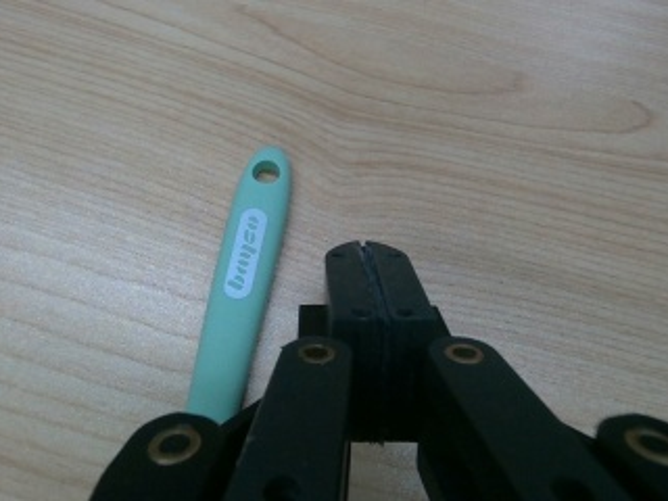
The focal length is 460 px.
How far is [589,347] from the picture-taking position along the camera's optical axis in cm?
12.1

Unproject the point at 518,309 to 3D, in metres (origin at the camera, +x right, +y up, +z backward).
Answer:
(0.050, -0.016, -0.123)

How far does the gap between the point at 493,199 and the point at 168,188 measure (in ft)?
0.309

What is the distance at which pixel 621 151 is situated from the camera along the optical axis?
0.142 metres

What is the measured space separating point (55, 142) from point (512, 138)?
0.451 feet

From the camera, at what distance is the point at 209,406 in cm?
10.5

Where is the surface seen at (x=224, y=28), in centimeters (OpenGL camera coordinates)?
(-3.6, 7.3, -14.8)

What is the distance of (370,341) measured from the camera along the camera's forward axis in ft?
0.251

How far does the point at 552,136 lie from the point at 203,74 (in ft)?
0.364

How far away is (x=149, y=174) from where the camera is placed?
129mm

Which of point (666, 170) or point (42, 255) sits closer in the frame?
point (42, 255)

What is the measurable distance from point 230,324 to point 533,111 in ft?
0.372

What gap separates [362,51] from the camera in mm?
148

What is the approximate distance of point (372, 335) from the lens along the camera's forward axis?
7.6 centimetres

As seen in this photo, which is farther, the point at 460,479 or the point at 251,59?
the point at 251,59

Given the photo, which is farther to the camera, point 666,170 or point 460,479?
point 666,170

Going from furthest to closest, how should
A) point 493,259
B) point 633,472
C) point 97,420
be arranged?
point 493,259, point 97,420, point 633,472

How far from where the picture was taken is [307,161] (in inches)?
5.26

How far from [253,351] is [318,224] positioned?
3.9 cm

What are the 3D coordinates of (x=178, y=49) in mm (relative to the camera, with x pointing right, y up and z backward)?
(-50, 65, -144)

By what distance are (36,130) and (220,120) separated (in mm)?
54

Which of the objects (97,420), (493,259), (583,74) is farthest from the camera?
(583,74)

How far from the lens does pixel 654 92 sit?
0.150m
